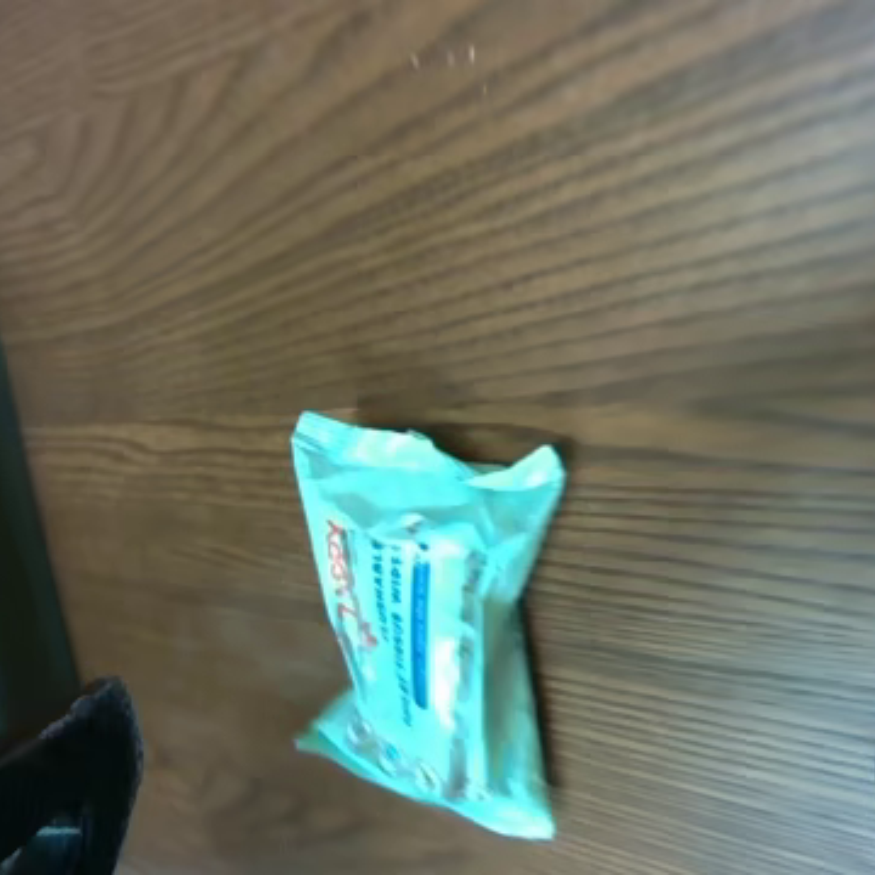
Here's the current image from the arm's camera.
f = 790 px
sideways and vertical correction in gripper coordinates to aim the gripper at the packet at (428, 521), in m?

Go 0.022m left and 0.041m down.

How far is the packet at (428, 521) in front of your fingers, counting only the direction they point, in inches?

4.6in.

